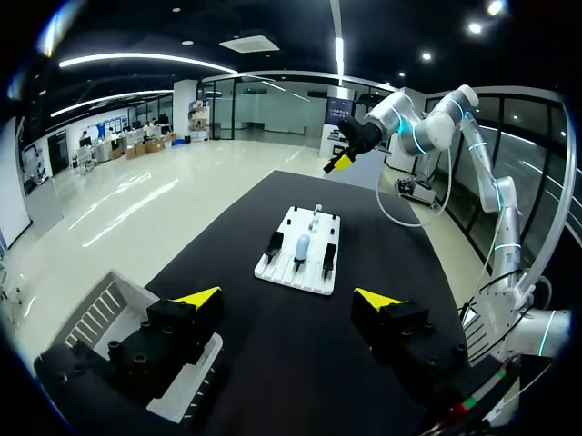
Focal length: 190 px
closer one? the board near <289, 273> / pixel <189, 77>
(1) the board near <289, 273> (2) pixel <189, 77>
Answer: 1
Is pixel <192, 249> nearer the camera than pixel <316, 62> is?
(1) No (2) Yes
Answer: 2
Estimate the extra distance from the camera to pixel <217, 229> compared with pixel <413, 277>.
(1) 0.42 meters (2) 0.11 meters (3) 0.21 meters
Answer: 2
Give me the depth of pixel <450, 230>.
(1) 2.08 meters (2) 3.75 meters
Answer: 1
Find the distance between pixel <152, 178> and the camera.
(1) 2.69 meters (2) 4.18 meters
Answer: 1
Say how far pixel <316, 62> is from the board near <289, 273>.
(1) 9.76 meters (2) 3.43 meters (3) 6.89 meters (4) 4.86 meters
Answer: 4
